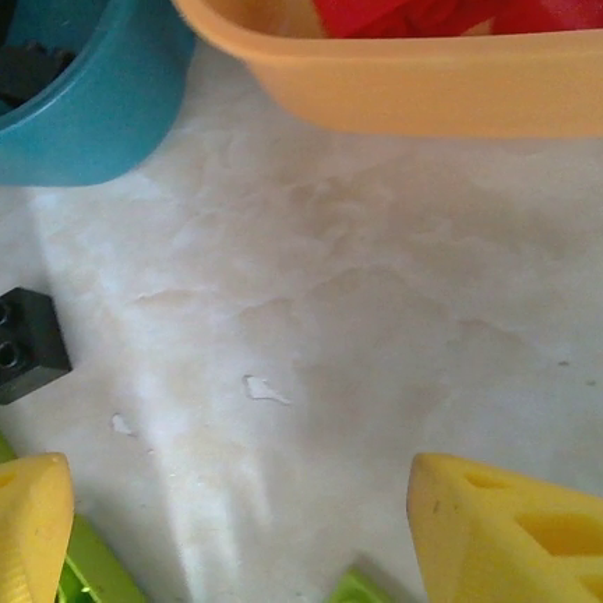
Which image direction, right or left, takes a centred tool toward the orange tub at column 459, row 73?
Right.
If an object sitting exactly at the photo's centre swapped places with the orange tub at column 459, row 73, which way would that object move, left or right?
Right.
